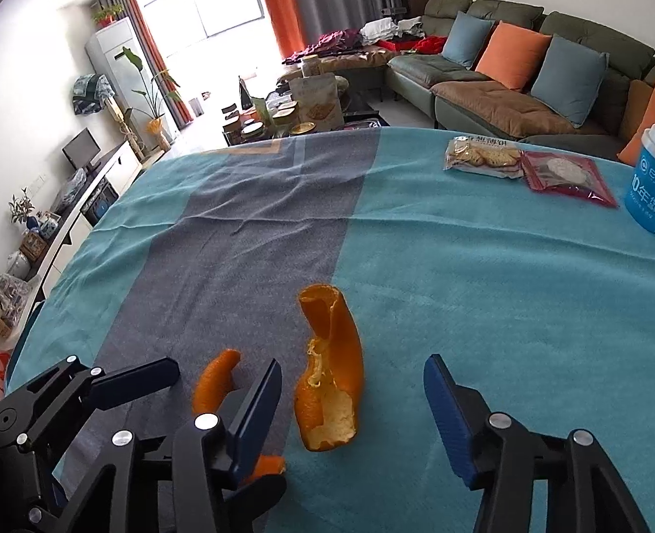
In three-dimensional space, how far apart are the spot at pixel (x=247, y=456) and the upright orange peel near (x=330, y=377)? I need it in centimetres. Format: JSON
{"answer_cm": 5.2}
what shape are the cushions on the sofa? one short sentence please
they're roughly square, with pointed corners.
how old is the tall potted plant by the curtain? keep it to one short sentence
i can't tell the plant's age from a photo.
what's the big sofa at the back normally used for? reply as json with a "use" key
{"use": "sitting or lounging on"}
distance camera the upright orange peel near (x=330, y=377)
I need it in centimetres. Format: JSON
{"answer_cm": 11.6}
